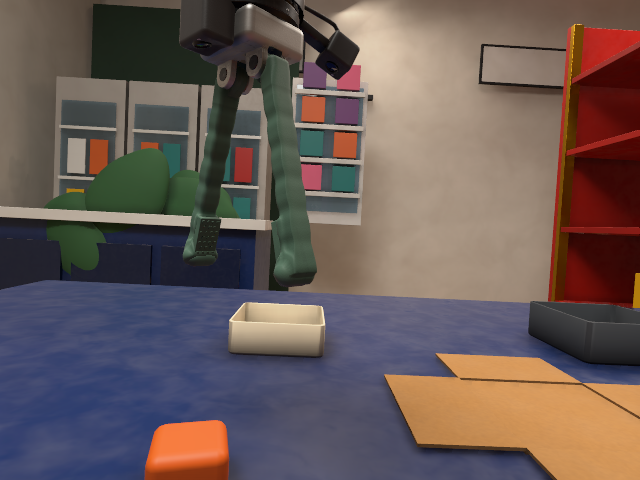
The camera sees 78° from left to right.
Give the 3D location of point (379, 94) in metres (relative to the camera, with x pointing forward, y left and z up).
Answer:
(3.527, -0.527, 1.289)

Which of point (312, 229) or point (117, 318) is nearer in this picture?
point (117, 318)

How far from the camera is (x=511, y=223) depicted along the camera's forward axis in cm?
359.7

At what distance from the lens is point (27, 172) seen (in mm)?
2672

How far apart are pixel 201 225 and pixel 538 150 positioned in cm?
394.6

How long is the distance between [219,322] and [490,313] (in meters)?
0.60

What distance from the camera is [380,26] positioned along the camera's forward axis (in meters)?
3.50

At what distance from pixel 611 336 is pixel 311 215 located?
2164 mm

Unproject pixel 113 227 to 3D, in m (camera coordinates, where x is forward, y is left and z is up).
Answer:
(1.928, 1.000, 0.061)

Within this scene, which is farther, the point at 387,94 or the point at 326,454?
the point at 387,94

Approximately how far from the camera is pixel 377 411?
39.0cm

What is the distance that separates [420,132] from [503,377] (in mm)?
3332

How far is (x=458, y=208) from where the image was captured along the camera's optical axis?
3.58 m

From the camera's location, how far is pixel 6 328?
0.60 metres

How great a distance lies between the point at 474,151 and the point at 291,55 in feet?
11.97

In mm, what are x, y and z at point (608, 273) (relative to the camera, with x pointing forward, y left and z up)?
(2303, -1669, -194)

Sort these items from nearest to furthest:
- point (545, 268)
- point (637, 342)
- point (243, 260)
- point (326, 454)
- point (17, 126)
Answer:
point (326, 454) → point (637, 342) → point (243, 260) → point (17, 126) → point (545, 268)

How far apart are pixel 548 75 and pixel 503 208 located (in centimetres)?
119.5

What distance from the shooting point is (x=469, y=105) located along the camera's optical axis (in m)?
3.55

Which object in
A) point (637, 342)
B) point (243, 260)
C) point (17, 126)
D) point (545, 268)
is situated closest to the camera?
point (637, 342)

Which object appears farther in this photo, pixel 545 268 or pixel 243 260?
pixel 545 268

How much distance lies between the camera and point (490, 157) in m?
3.57

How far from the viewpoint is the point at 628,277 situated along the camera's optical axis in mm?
2306
